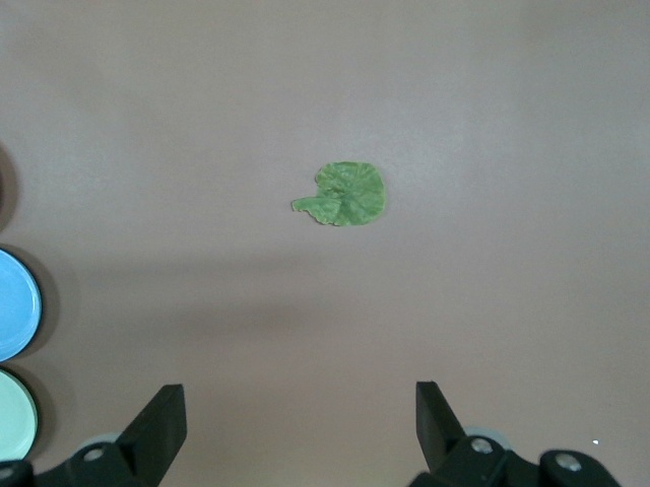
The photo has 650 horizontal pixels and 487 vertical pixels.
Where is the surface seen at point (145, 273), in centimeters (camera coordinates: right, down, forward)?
(-29.9, 4.7, 64.4)

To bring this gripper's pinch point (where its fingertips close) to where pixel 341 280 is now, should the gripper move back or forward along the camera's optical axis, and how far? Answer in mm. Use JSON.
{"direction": "forward", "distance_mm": 477}

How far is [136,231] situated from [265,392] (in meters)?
0.341

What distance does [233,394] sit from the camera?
664 millimetres

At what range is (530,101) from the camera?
0.607 metres

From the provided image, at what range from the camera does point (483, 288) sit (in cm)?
64.0

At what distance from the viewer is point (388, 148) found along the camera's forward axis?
61.8cm

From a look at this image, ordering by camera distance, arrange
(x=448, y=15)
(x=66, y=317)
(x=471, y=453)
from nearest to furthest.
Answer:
(x=471, y=453) < (x=448, y=15) < (x=66, y=317)

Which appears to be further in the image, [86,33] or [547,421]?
[547,421]

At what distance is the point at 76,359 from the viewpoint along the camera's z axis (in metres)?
0.660

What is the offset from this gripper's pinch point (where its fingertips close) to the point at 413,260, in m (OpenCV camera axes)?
(0.151, -0.035, 0.472)

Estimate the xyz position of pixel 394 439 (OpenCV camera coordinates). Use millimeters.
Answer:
(115, 334, 669)

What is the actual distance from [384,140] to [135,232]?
16.82 inches

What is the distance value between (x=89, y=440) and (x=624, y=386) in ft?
3.008

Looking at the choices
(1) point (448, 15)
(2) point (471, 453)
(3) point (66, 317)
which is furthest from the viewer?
(3) point (66, 317)

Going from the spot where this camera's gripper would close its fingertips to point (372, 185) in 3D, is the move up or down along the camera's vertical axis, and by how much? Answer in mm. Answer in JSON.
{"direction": "up", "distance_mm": 155}

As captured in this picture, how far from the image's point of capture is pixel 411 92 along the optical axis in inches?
23.94

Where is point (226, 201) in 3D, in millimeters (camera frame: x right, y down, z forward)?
(-161, -70, 630)

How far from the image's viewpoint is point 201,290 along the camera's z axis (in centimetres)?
64.6

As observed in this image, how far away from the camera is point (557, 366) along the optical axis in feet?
2.140

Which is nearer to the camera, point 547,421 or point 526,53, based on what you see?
point 526,53

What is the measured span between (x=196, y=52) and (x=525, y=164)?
544mm

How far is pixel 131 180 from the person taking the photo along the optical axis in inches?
24.71

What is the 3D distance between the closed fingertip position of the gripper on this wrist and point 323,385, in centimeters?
52.6

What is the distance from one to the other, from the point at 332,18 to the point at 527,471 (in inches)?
25.30

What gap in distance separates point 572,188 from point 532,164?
0.075 metres

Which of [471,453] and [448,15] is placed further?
[448,15]
